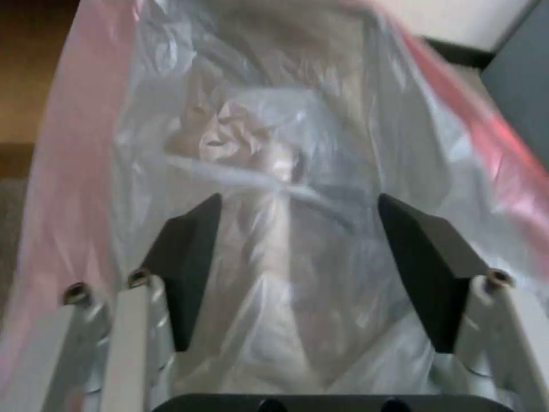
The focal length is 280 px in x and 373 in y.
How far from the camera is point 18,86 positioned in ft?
1.079

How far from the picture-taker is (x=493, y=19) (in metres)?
0.793

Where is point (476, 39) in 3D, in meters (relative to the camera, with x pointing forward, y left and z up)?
(0.827, -0.602, 0.373)

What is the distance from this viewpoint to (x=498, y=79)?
0.889m

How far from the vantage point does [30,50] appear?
0.352m

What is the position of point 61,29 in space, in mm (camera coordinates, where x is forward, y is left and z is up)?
(383, 295, 183)

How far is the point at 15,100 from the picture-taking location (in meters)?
0.322

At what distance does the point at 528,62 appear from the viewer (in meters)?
0.817

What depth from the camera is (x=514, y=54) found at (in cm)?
85.1

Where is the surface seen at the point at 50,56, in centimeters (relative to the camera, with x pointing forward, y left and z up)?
(36.0, 29.2, 14.5)

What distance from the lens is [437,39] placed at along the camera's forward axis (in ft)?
2.575

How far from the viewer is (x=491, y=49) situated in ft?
2.868
